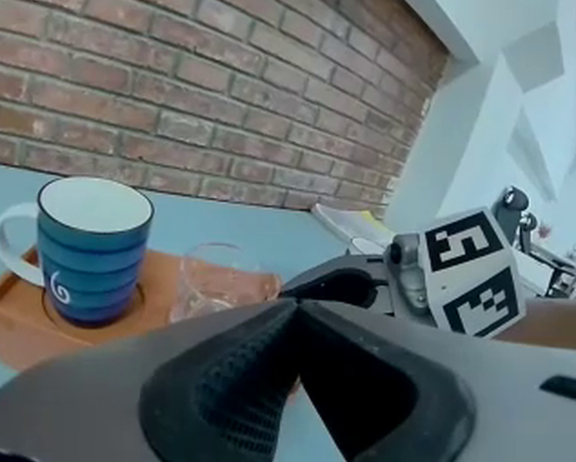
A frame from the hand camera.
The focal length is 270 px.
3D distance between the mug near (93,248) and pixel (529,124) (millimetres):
1839
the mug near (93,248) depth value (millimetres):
138
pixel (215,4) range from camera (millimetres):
394
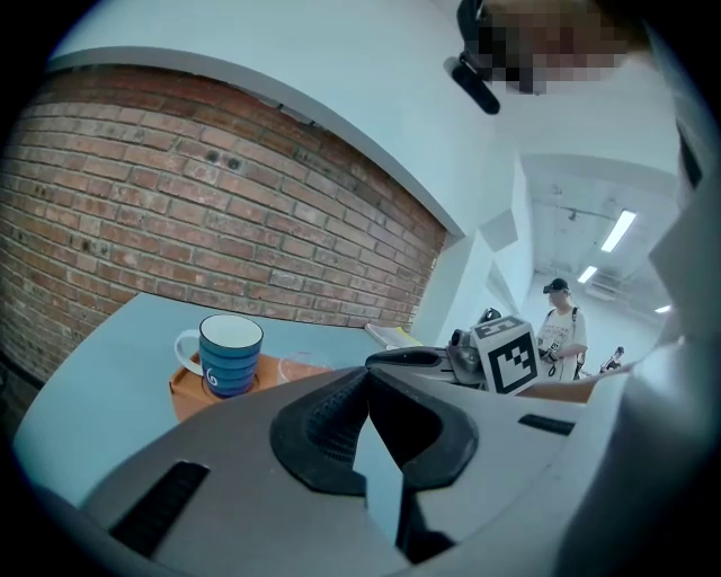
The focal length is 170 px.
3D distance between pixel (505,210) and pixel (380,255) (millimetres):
723
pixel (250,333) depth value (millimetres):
181
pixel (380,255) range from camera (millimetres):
734
